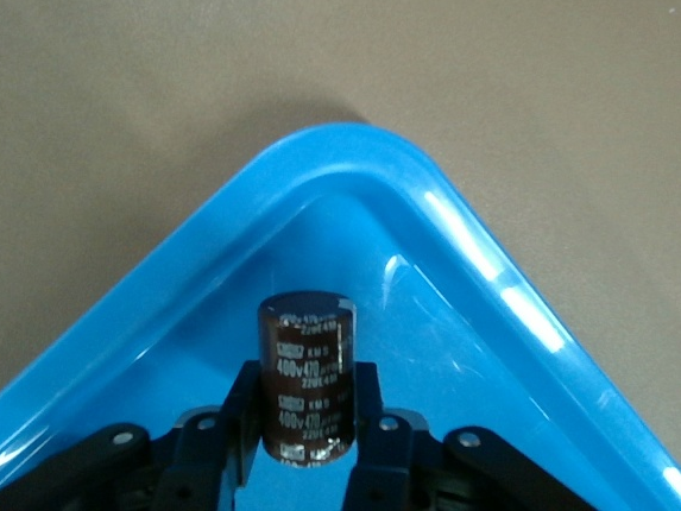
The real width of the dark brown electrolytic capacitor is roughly 27 mm.
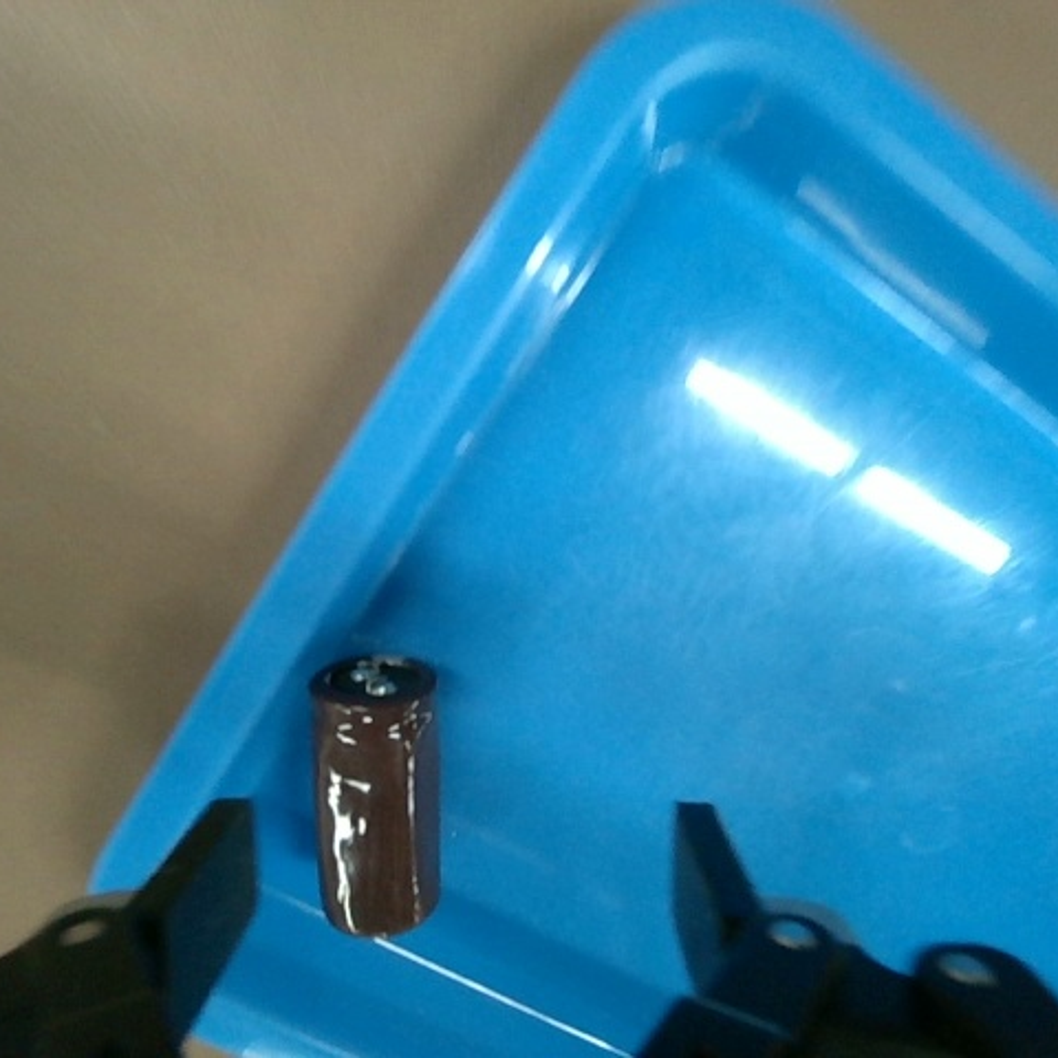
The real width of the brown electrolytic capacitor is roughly 26 mm.
